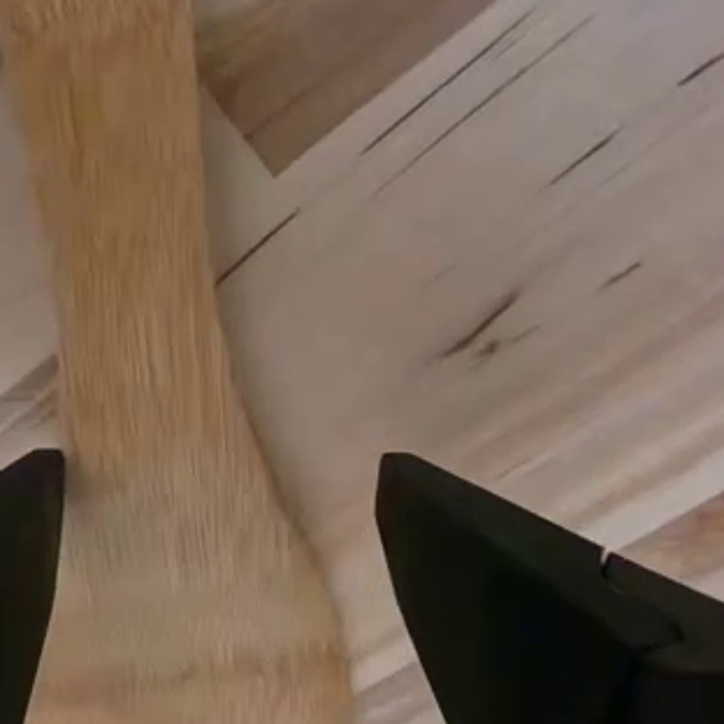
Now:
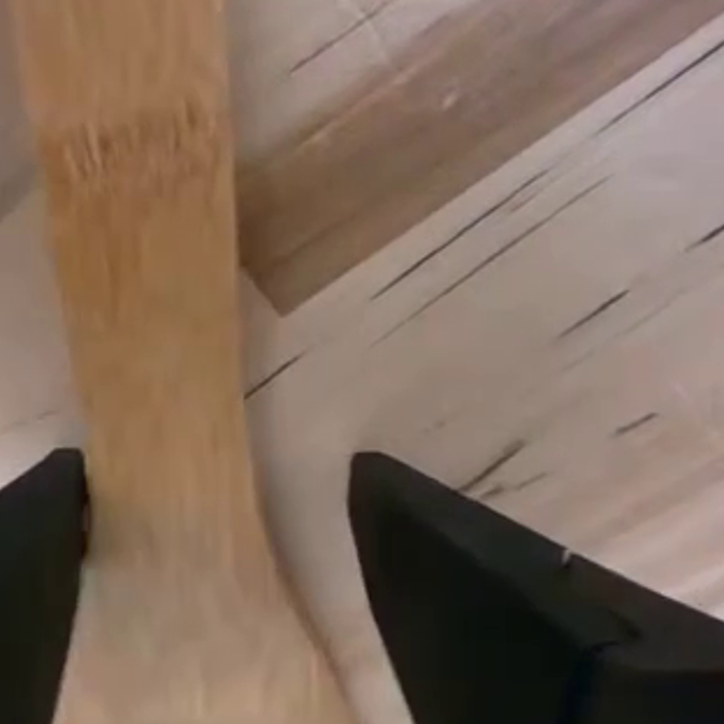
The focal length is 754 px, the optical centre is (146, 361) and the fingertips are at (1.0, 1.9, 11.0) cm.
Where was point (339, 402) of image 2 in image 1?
[332, 264]
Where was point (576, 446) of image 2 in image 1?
[567, 298]
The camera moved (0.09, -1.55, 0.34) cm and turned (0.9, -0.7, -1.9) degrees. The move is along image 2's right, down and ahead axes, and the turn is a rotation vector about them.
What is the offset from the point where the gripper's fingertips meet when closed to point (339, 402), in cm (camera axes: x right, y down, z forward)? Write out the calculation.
In image 1: (332, 264)
Lens distortion: small
With the camera's turn undone = (332, 264) rotated by (-0.9, 0.7, 1.9) degrees = (344, 282)
Shift in y = 282 - 402 = -120 px
Pixels from centre = 282 - 361 = -79 px
Depth = (focal length * move down - pixels from centre * move ahead) / shift = (754 * (-1.55) - (-79) * 0.34) / (-120) = (-1168.7 - (-26.86)) / (-120) = -1141.84 / (-120) = 9.5 cm
Right of the camera = (x - centre x) * depth / focal length = (339 - 146) * 9.5 / 754 = 2.4 cm
Down from the camera = (y - centre y) * depth / focal length = (402 - 361) * 9.5 / 754 = 0.5 cm
From the fingertips = (right, down, depth) - fingertips = (2.4, 0.5, 9.5) - (1.0, 1.9, 11.0) = (1.4, -1.4, -1.5) cm
Between the fingers? maybe
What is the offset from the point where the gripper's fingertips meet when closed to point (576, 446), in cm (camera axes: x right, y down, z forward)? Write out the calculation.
In image 1: (567, 298)
Lens distortion: small
With the camera's turn undone = (567, 298) rotated by (-0.9, 0.7, 1.9) degrees = (580, 324)
Shift in y = 324 - 446 = -122 px
Pixels from centre = 324 - 361 = -37 px
Depth = (focal length * move down - pixels from centre * move ahead) / shift = (754 * (-1.55) - (-37) * 0.34) / (-122) = (-1168.7 - (-12.58)) / (-122) = -1156.12 / (-122) = 9.5 cm
Right of the camera = (x - centre x) * depth / focal length = (576 - 146) * 9.5 / 754 = 5.4 cm
Down from the camera = (y - centre y) * depth / focal length = (446 - 361) * 9.5 / 754 = 1.1 cm
From the fingertips = (right, down, depth) - fingertips = (5.4, 1.1, 9.5) - (1.0, 1.9, 11.0) = (4.4, -0.8, -1.5) cm
Between the fingers? maybe
